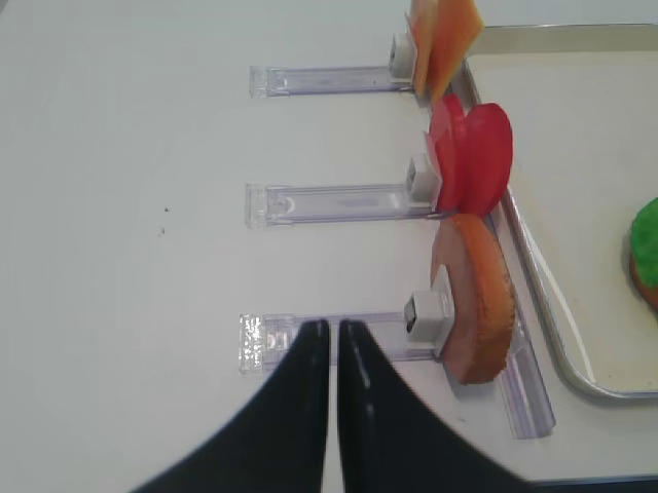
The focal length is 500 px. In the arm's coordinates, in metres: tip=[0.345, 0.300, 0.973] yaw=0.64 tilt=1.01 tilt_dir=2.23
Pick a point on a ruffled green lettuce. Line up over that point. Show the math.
Ruffled green lettuce: pixel (641, 228)
Spot straight below the gripper: (341, 481)
Offset right in the picture ≈ 0.193 m
Offset up in the picture ≈ 0.135 m
Picture right, in the arm's axes = (cos(yaw), sin(yaw)) = (cos(0.64), sin(0.64)) = (0.802, 0.597)
Picture up, in the arm's axes = (-sin(yaw), cos(yaw)) = (-0.597, 0.802)
Move = offset right × picture right + offset up × picture up = 0.193 × (0.802, 0.597) + 0.135 × (-0.597, 0.802) = (0.074, 0.223) m
New position = tip + move = (0.345, 0.300) + (0.074, 0.223) = (0.419, 0.523) m
Length of the move = √(0.074² + 0.223²) = 0.235 m
Already lined up (within 0.02 m)? 0.235 ≥ 0.02, so no
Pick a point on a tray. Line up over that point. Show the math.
Tray: pixel (583, 81)
Spot straight below the gripper: (341, 481)
Offset right in the picture ≈ 0.225 m
Offset up in the picture ≈ 0.319 m
Picture right, in the arm's axes = (cos(yaw), sin(yaw)) = (cos(0.64), sin(0.64)) = (0.802, 0.597)
Picture up, in the arm's axes = (-sin(yaw), cos(yaw)) = (-0.597, 0.802)
Move = offset right × picture right + offset up × picture up = 0.225 × (0.802, 0.597) + 0.319 × (-0.597, 0.802) = (-0.010, 0.390) m
New position = tip + move = (0.345, 0.300) + (-0.010, 0.390) = (0.335, 0.690) m
Length of the move = √((-0.010)² + 0.390²) = 0.390 m
Already lined up (within 0.02 m)? 0.390 ≥ 0.02, so no
